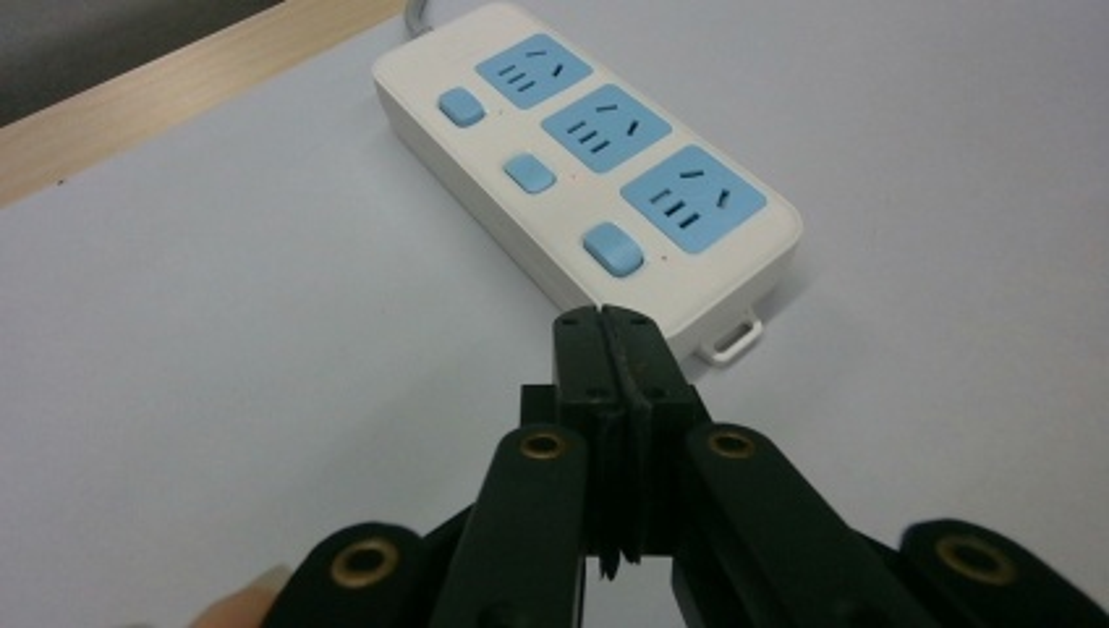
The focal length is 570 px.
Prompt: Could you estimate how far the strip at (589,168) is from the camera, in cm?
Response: That's 18.9 centimetres.

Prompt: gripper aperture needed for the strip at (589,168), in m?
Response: That'd be about 0.077 metres.

